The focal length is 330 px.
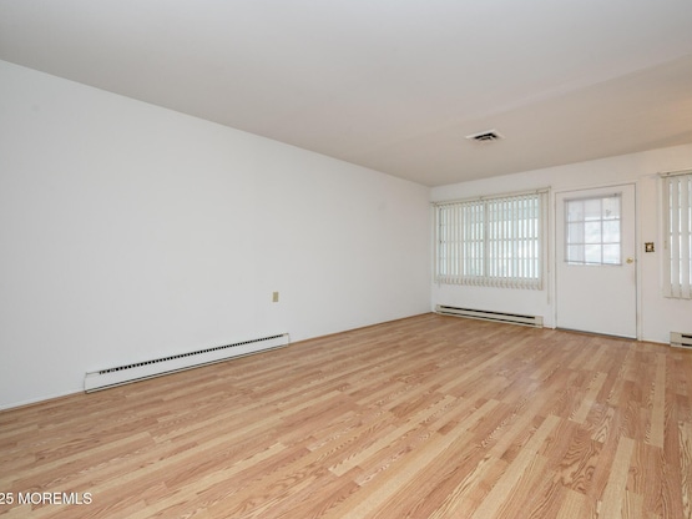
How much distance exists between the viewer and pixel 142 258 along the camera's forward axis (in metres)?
3.19

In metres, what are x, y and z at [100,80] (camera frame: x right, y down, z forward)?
(-2.02, -1.48, 2.83)

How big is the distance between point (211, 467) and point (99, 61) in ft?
9.60

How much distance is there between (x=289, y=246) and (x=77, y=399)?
2454mm

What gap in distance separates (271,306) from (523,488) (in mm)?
3165

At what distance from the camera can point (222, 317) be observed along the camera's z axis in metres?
3.71

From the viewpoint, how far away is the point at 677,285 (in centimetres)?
389

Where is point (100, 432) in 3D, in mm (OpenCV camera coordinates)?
(-1591, 1126, 2249)

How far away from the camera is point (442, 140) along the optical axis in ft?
12.8

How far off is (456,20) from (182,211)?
115 inches

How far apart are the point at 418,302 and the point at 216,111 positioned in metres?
4.55

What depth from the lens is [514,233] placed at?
17.4ft

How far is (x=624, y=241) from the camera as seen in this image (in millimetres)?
4277

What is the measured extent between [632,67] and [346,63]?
215 centimetres

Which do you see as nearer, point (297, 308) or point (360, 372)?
point (360, 372)

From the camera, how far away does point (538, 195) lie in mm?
5043

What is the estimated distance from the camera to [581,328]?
465cm

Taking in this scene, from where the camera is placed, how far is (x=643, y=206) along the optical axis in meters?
4.12

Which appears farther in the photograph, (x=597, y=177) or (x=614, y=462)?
(x=597, y=177)

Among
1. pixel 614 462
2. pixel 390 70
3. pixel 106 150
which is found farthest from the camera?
pixel 106 150

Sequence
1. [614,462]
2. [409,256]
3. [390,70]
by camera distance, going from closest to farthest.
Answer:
[614,462] < [390,70] < [409,256]

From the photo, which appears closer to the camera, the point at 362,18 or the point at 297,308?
the point at 362,18

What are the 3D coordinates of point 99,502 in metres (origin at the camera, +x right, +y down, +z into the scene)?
(-1.14, 1.13, 1.61)
